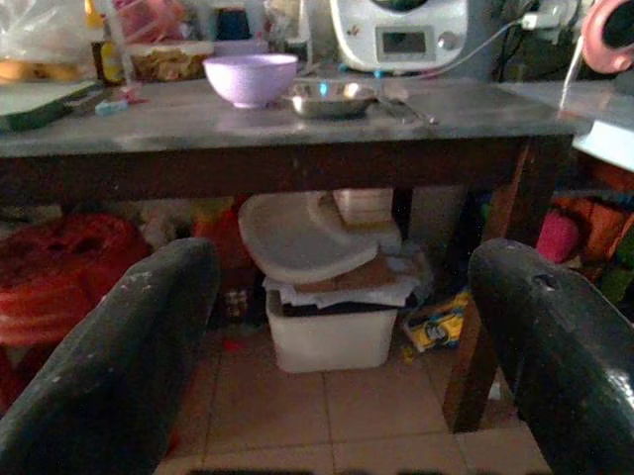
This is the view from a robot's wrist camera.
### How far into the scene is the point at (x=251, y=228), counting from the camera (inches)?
Approximately 42.4 inches

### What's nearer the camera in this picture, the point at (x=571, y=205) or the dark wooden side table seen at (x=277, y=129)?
The dark wooden side table seen at (x=277, y=129)

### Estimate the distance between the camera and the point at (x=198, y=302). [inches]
Approximately 3.4 inches

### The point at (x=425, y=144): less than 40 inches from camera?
Yep

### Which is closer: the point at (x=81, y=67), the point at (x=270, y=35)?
The point at (x=81, y=67)

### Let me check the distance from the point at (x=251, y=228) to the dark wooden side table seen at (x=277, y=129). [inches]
Approximately 24.2 inches

